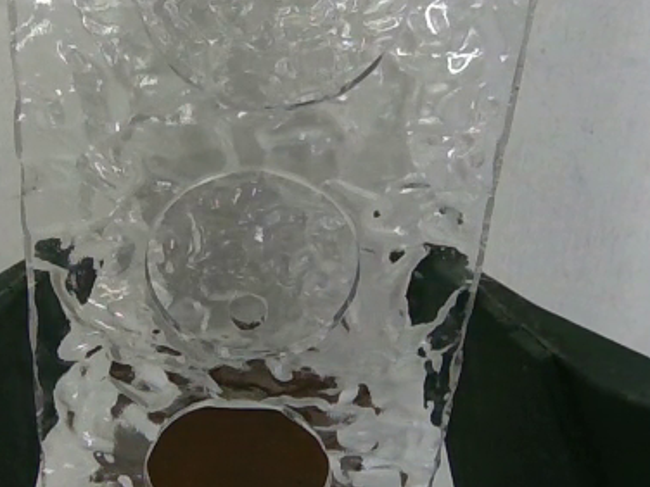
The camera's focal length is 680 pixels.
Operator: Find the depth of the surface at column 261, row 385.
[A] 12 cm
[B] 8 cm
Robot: A
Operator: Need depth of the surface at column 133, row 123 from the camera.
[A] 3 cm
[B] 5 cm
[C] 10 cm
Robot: C
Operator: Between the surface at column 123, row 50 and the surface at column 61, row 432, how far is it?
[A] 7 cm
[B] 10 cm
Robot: A
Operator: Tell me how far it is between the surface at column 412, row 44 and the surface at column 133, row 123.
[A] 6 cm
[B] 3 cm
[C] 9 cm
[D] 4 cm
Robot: D
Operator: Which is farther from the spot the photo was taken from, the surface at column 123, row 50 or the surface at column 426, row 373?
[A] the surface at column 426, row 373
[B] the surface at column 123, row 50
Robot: A
